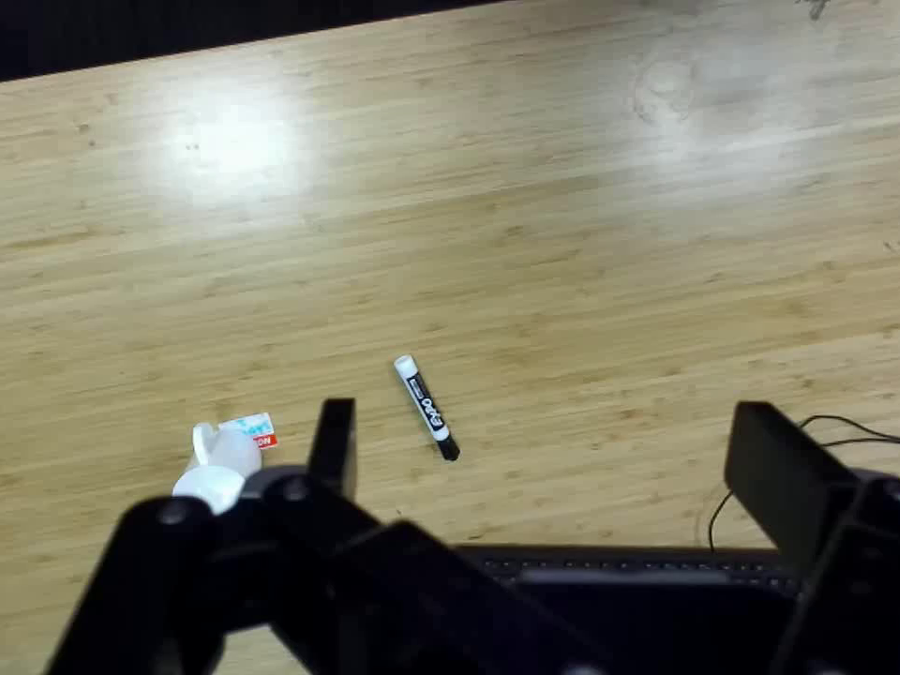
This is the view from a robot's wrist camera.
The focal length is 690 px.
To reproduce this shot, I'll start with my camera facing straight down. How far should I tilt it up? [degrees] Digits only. 20
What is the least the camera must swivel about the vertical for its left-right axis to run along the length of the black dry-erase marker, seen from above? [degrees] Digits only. 64
